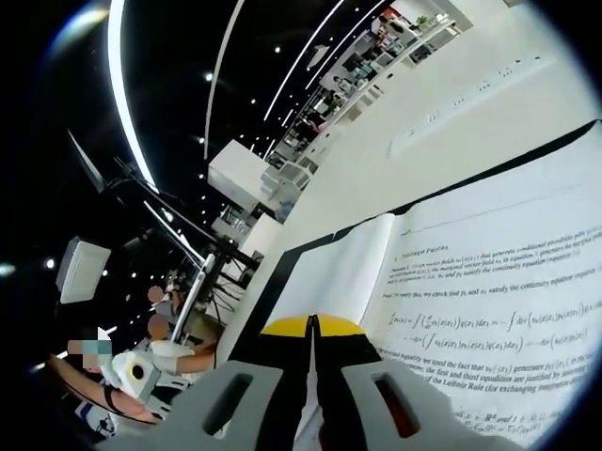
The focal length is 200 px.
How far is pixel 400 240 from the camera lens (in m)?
0.114

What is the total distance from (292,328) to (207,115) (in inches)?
154.60

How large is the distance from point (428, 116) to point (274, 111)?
5.842 m

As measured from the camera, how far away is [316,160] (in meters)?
2.783

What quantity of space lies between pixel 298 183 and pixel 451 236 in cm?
337.7

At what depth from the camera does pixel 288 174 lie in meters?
3.296

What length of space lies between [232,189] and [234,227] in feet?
3.375

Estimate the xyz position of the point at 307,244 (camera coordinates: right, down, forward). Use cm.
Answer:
(-0.3, 2.3, 30.5)

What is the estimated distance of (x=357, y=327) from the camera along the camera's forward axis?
0.301 ft

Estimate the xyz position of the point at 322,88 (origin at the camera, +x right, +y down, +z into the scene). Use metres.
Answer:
(0.359, -3.880, 4.459)

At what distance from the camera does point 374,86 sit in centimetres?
159.2

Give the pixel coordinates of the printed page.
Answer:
(499, 310)

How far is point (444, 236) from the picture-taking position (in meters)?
0.084

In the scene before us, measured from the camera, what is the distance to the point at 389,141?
265 millimetres

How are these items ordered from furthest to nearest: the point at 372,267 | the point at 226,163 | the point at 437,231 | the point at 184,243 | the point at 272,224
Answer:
the point at 226,163, the point at 272,224, the point at 184,243, the point at 372,267, the point at 437,231

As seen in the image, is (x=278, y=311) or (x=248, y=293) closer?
(x=278, y=311)

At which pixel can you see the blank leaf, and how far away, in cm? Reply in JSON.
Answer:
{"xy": [339, 272], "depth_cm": 16.0}

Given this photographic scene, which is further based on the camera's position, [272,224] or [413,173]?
[272,224]

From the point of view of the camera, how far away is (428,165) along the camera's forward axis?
14.8 cm
